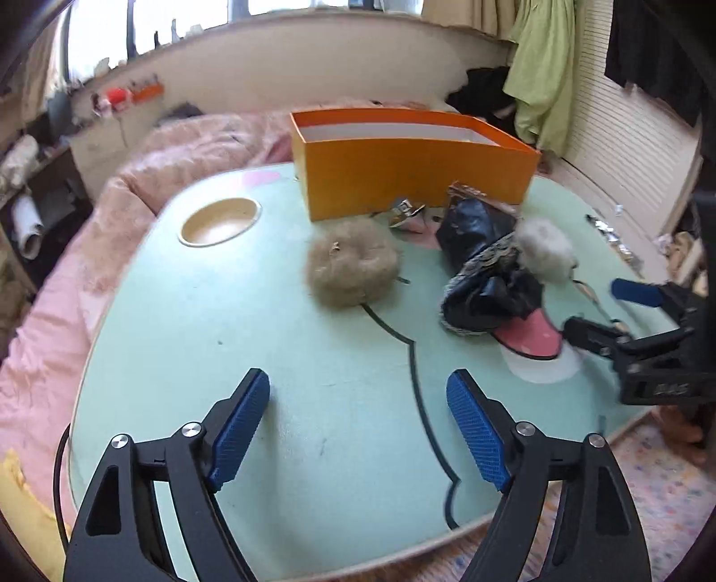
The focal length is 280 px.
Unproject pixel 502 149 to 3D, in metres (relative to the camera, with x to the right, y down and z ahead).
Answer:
(0.131, -0.135, 0.196)

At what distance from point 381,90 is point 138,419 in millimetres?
1458

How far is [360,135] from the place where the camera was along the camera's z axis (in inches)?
10.79

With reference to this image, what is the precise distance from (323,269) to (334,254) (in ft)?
0.035

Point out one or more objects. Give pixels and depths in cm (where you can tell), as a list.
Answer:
- white fluffy scrunchie (544, 249): 16.5 cm
- orange box (416, 170): 19.6 cm
- pink bed (148, 179): 36.5 cm
- mint-green table (278, 367): 13.0 cm
- brown fluffy scrunchie (351, 264): 14.1 cm
- black lace-trimmed cloth (483, 264)

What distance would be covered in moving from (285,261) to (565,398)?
0.648 feet

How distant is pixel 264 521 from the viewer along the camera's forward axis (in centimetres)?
8.0

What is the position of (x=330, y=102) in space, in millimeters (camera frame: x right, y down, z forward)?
(-116, -872, 987)

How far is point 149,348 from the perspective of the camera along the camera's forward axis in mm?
130

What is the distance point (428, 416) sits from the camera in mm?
115

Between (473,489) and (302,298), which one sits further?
(302,298)

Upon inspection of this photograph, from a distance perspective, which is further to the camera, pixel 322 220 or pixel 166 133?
pixel 166 133

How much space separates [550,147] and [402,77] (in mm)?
762

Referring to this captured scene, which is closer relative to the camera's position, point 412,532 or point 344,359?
point 412,532

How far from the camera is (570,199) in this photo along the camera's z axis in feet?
0.981

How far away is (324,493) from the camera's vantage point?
0.300 ft

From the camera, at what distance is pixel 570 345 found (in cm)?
14.0

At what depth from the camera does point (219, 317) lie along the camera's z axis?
14.9 cm
